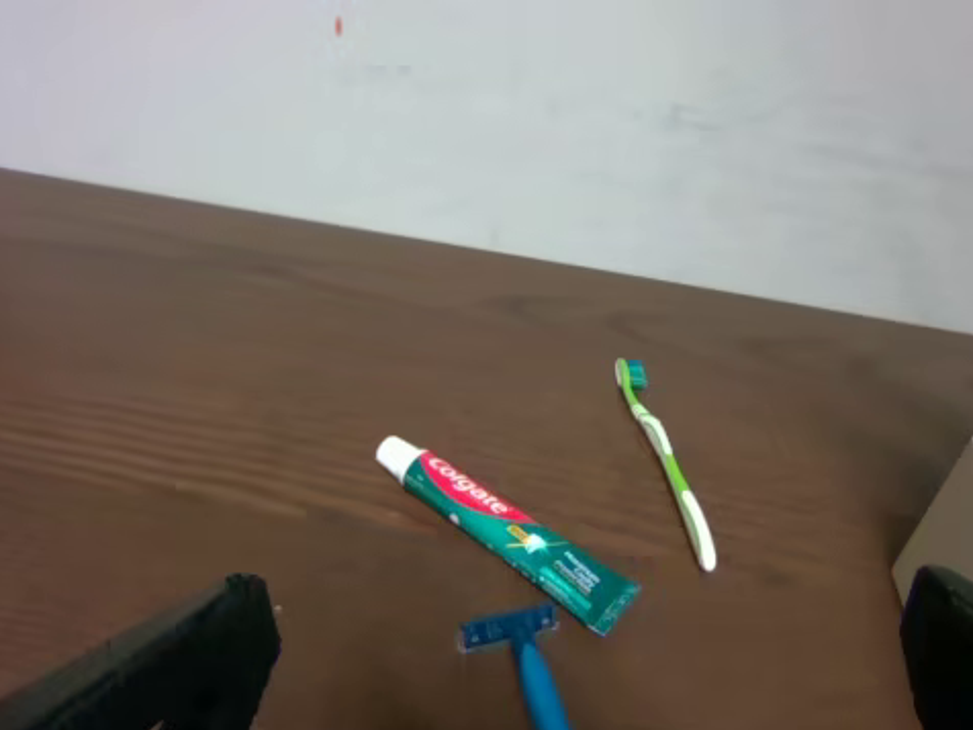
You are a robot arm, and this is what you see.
Question: Using a depth slice that isolates whichever of the green toothbrush seen at <630, 371> and the red-and-teal Colgate toothpaste tube seen at <593, 591> is nearer, would the slice exclude the red-and-teal Colgate toothpaste tube seen at <593, 591>?
1. no
2. yes
Answer: 1.

Question: If the robot collected items in top-down order as shown in the photo, which of the green toothbrush seen at <630, 371> or the blue razor seen at <516, 626> would be collected earlier?
1. the green toothbrush
2. the blue razor
Answer: 1.

Question: Would the green toothbrush seen at <630, 371> lead if the green toothbrush seen at <630, 371> and the blue razor seen at <516, 626> got reeled in toward the camera together?
1. yes
2. no
Answer: 2.

